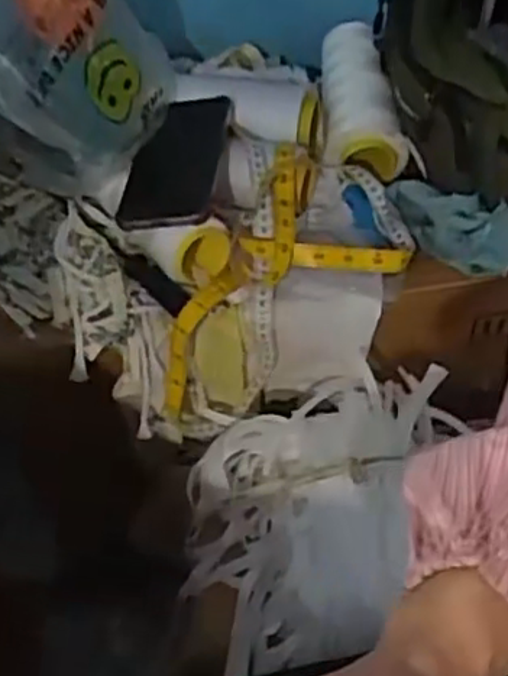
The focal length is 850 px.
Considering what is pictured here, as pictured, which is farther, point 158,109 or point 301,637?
point 158,109

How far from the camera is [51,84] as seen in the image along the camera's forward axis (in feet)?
2.234

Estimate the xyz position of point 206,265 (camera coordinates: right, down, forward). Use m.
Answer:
(-0.040, -0.061, 0.730)

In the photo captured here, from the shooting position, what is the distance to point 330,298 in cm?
72.2

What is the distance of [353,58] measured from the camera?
822mm

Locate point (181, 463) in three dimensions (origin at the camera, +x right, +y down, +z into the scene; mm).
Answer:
(-69, 120, 814)

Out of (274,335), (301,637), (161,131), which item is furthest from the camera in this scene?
(161,131)

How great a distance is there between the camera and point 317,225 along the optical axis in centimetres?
76.9

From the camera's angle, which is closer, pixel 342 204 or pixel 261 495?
pixel 261 495

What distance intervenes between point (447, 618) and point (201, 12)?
2.883 feet

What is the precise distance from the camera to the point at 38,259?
2.501ft

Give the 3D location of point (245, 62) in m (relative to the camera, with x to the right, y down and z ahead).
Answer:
(-0.008, -0.282, 0.898)

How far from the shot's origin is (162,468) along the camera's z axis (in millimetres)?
826

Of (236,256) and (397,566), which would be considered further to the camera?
(236,256)

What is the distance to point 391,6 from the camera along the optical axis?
808 mm

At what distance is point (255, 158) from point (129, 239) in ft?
0.434

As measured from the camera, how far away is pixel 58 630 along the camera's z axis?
1077mm

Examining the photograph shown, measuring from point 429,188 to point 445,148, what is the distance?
0.135 feet

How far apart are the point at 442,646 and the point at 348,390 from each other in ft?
1.558

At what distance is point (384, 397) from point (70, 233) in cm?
31.7

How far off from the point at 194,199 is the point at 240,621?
0.403 meters

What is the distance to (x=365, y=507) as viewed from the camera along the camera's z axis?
2.189ft

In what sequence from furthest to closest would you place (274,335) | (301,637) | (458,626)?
(274,335) > (301,637) > (458,626)
